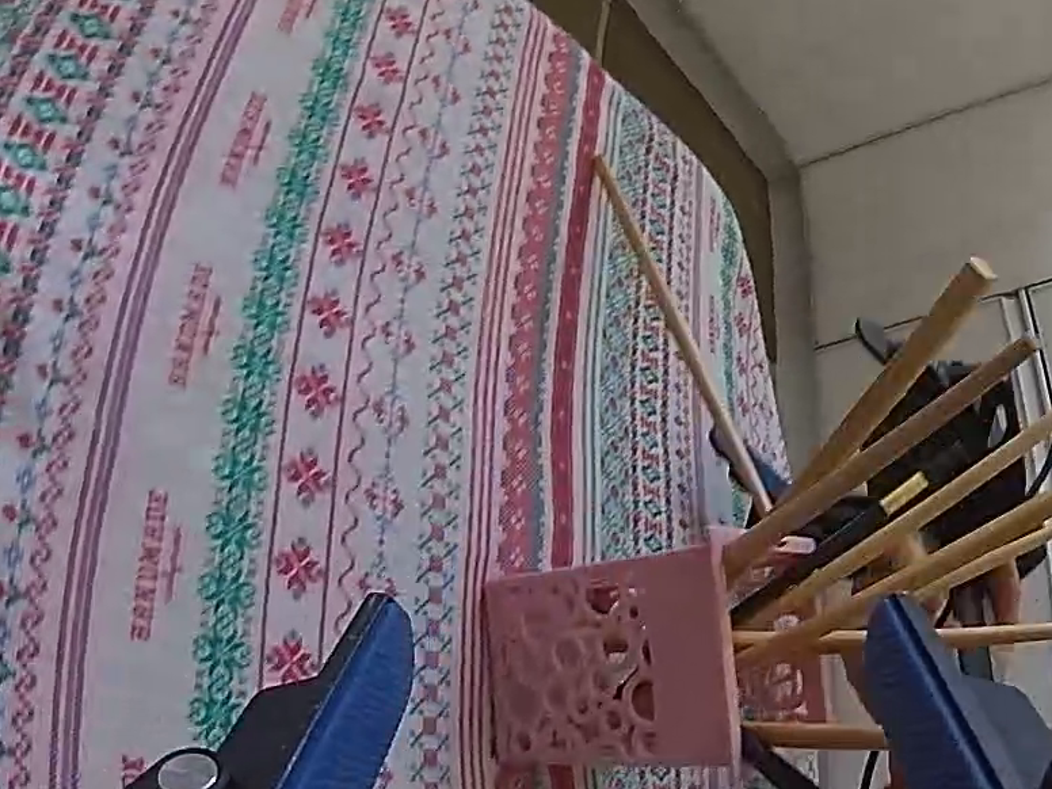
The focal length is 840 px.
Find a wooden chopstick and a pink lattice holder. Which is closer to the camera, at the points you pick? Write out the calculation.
Wooden chopstick: at (777, 521), depth: about 22.7 cm
Pink lattice holder: at (612, 662), depth: about 25.7 cm
Compare the depths: 22.7 < 25.7
Answer: wooden chopstick
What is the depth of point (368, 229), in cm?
28.8
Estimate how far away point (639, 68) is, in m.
1.14
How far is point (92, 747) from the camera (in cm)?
15.9
